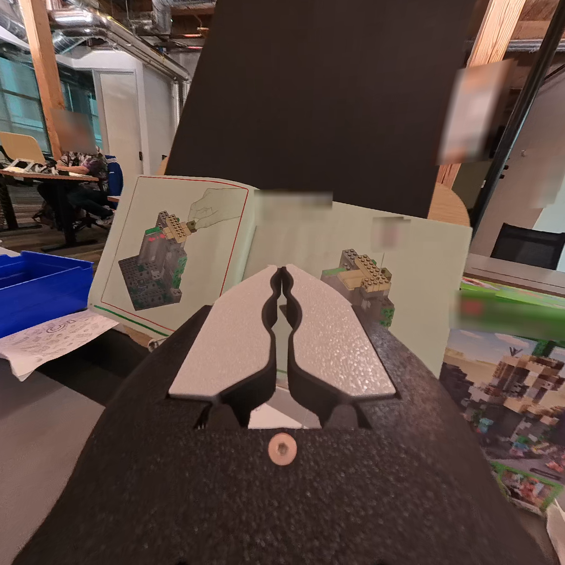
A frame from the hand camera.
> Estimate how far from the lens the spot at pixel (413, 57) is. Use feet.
The spot at pixel (413, 57) sits about 0.8 feet away.
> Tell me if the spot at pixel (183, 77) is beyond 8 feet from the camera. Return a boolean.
true
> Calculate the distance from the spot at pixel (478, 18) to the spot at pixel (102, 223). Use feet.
Estimated: 16.6 feet.
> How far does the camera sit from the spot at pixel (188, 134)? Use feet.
About 0.9 feet.
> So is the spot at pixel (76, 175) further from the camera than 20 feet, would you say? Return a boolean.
false
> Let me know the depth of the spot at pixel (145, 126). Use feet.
Roughly 13.9 feet from the viewpoint.
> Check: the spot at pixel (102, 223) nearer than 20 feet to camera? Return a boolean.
true
